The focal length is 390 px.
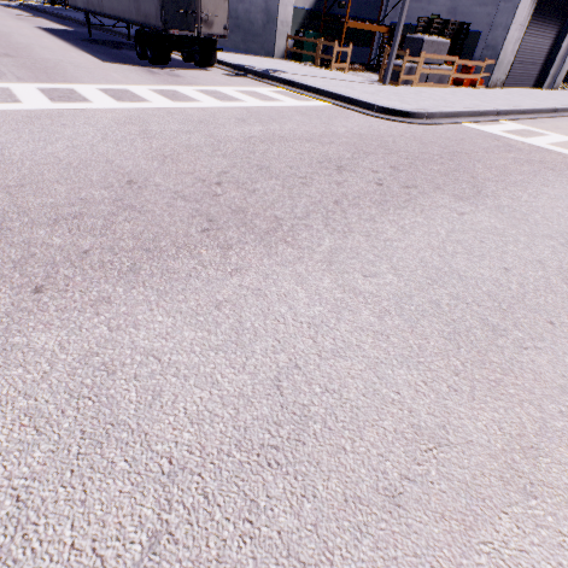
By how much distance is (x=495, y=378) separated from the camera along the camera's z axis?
2.92 metres

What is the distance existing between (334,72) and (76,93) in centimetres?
1291

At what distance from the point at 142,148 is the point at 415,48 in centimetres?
1530

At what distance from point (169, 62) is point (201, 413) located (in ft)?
61.0

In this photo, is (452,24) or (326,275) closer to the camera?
(326,275)

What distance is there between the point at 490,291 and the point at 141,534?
12.3 feet

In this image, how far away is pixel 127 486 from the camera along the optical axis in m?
1.90

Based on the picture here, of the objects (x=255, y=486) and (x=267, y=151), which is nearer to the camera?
(x=255, y=486)

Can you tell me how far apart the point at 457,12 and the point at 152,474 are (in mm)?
26561

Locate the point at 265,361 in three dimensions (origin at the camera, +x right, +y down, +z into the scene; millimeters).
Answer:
(-135, 563, 2764)

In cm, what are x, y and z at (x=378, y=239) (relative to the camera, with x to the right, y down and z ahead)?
(112, -53, 470)

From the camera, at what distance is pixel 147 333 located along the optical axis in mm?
2846

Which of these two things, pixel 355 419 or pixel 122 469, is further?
pixel 355 419

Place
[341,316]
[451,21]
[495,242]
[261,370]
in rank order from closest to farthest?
[261,370] → [341,316] → [495,242] → [451,21]

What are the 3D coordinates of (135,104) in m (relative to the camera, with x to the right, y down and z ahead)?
(-3.56, -4.27, 9.31)

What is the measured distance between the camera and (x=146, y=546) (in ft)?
5.55

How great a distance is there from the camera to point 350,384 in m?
2.68

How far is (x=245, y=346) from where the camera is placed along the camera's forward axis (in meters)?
2.86

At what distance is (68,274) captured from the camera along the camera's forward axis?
3335mm

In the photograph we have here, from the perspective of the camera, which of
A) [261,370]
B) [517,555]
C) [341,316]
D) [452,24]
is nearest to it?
[517,555]

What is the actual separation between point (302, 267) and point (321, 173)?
318 centimetres

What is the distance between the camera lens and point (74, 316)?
290 centimetres

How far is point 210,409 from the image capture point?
92.8 inches
